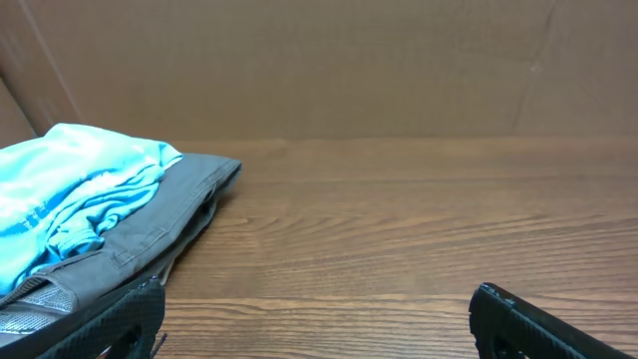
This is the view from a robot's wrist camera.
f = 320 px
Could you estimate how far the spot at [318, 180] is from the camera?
Around 48.1 centimetres.
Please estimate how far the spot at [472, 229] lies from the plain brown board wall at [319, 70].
Around 34.8 centimetres.
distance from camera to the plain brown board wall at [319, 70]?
Around 54.9 centimetres.
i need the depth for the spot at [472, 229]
Around 38.0 centimetres.
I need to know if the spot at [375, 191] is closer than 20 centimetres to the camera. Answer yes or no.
No.
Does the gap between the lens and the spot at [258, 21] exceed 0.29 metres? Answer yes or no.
Yes.
